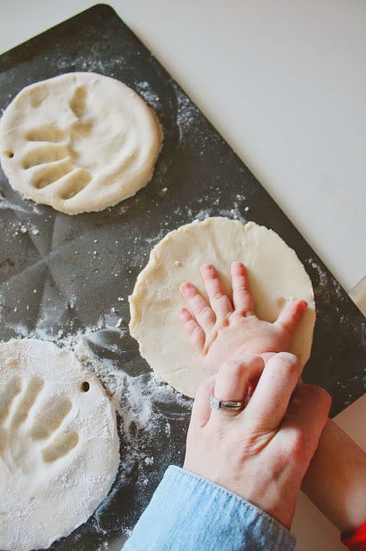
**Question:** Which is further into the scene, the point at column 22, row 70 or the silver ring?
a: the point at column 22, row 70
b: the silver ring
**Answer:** a

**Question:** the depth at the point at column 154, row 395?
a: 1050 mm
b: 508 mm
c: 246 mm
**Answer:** b

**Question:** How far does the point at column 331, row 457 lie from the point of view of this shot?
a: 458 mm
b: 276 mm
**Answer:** a

